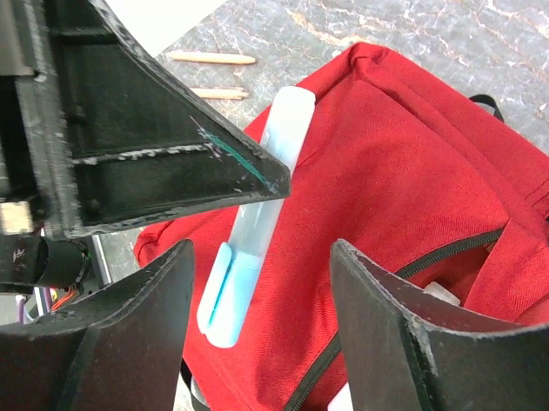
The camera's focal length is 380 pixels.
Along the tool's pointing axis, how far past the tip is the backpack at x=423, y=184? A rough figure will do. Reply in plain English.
Along where the gripper points, the separation between its tips and the backpack is 8 centimetres.
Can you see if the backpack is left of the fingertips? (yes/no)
No.
